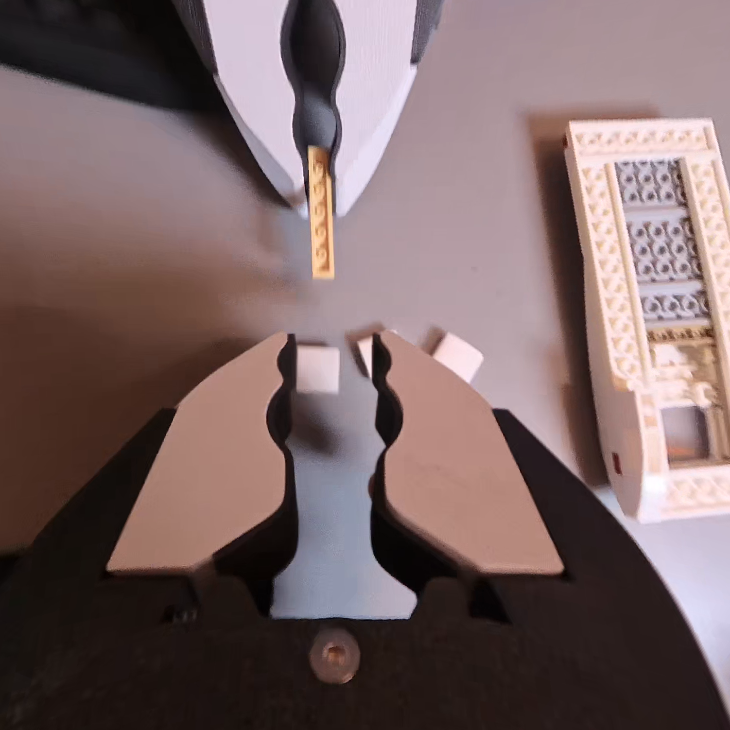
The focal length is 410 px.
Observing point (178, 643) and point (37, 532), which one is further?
point (37, 532)

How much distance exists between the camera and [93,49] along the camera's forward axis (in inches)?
6.00

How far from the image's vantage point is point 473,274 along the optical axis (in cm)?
17.9

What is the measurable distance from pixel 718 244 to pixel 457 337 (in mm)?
116

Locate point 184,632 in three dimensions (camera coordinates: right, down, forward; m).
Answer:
(-0.023, 0.033, 0.050)

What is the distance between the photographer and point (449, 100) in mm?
189

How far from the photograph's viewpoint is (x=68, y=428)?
0.147m

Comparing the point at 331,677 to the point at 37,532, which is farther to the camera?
the point at 37,532

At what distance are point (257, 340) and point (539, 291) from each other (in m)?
0.120

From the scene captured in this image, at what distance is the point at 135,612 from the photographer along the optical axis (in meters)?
0.055

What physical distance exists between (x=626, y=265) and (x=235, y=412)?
6.46 inches

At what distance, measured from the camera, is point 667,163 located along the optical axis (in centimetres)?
18.6

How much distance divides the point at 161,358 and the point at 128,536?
0.344ft

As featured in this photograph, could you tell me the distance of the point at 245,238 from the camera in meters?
0.167

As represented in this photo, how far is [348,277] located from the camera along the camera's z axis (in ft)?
0.562

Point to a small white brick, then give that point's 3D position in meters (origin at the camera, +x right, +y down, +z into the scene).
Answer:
(317, 369), at (-0.020, 0.001, 0.161)

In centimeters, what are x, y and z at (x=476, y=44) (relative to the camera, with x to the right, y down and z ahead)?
(5.0, -14.9, 19.5)
